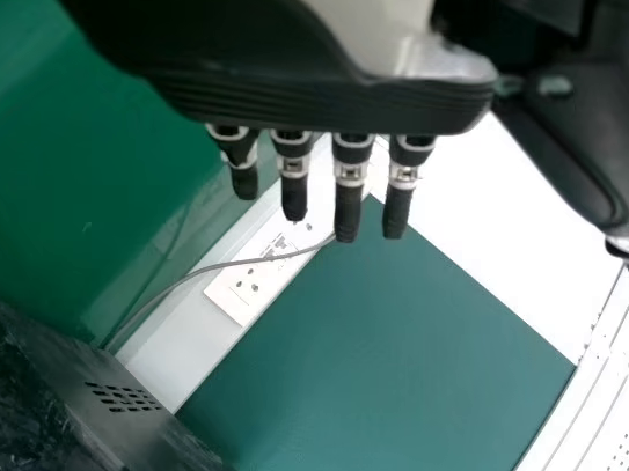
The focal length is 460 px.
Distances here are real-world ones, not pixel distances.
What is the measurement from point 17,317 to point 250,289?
0.32m

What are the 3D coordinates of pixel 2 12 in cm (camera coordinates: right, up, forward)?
(-12.7, 9.0, 14.5)

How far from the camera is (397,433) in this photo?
52.6 centimetres

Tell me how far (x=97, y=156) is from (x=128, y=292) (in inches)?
7.39

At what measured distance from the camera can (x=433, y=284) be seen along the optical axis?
583mm

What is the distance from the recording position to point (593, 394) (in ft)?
1.85

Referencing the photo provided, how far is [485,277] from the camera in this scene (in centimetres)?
59.3

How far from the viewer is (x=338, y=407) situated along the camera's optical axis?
1.724 feet

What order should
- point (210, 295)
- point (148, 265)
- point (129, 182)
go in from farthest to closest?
1. point (210, 295)
2. point (148, 265)
3. point (129, 182)

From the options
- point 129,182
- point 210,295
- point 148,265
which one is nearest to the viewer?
point 129,182

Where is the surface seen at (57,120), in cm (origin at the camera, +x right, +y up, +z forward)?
(-13.5, 6.0, 21.2)

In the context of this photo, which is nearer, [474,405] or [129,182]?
[129,182]

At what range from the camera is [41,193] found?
0.23 meters

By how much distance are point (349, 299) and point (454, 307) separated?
143mm

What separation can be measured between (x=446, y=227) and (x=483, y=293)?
0.10 m

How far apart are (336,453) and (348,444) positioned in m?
0.02

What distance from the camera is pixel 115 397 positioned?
0.965ft

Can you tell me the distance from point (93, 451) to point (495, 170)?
624mm

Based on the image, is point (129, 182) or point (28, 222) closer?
point (28, 222)

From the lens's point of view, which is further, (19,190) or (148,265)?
(148,265)

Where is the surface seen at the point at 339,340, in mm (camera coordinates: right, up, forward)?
(31, -129, 547)

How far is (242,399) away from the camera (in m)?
0.51

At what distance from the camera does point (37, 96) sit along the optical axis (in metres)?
0.19
